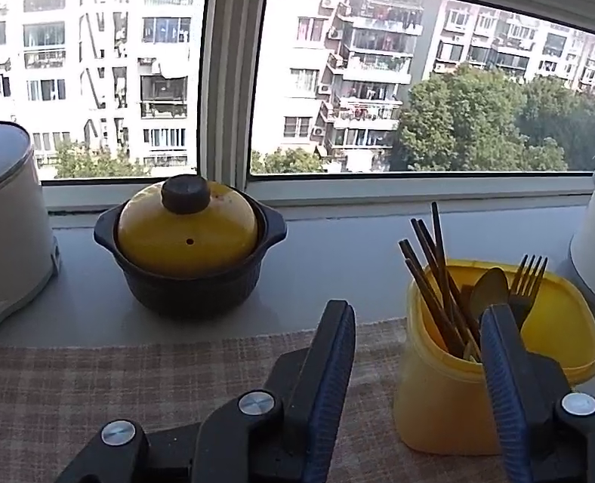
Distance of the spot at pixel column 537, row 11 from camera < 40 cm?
no
